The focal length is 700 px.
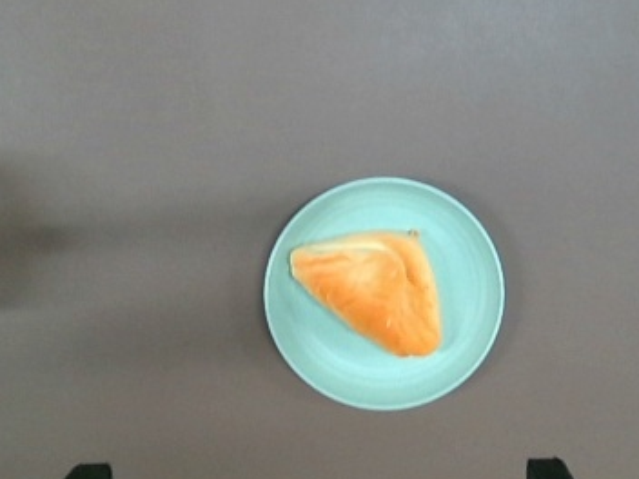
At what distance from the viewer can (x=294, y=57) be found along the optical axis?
57.1 cm

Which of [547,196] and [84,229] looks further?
[84,229]

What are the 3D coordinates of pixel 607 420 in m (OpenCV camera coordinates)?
(0.257, 0.161, 0.609)

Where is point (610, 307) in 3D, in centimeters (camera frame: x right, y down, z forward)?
(25.2, 5.9, 58.9)

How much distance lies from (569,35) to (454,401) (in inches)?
12.91

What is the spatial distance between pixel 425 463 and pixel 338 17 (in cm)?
39.7

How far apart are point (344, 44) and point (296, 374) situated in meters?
0.287

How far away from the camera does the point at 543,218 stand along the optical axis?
57.9 cm

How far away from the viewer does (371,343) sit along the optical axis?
1.975 feet

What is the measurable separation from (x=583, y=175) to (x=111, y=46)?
0.405 metres

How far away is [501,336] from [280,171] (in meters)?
0.238

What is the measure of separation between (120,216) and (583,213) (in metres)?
0.393

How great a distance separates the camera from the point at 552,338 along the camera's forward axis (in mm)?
599

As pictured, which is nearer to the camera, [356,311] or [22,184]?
[356,311]

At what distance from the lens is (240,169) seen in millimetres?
593

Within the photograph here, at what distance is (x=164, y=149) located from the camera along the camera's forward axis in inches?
23.44

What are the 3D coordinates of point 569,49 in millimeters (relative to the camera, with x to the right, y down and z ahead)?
(204, -155, 551)

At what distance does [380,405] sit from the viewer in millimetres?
607

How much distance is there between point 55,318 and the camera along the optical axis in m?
0.634

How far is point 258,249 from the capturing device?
60.5 cm

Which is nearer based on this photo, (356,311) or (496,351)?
(356,311)
